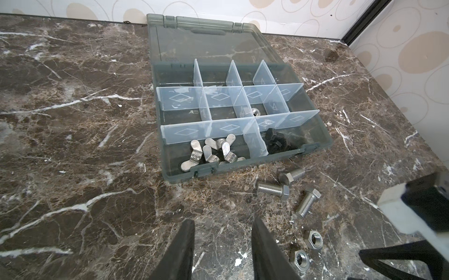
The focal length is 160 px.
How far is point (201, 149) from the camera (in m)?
0.261
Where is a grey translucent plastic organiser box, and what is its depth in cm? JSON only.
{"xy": [208, 93], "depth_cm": 27.4}
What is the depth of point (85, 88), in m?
0.275
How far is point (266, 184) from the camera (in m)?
0.261
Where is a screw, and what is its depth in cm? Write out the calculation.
Location: (312, 194)
Edge pixels: (300, 215), (315, 188)
Size in pixels = √((315 − 300)² + (215 − 188)²) = 31 px
Real size ≈ 4.9 cm
Depth = focal length × real size ÷ size in pixels = 160 × 4.9 ÷ 31 = 25.3 cm
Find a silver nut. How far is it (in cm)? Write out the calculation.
Location: (312, 236)
Edge pixels: (304, 240), (322, 240)
Size in pixels = 322 − 304 = 18 px
Real size ≈ 2.9 cm
Depth = focal length × real size ÷ size in pixels = 160 × 2.9 ÷ 18 = 25.8 cm
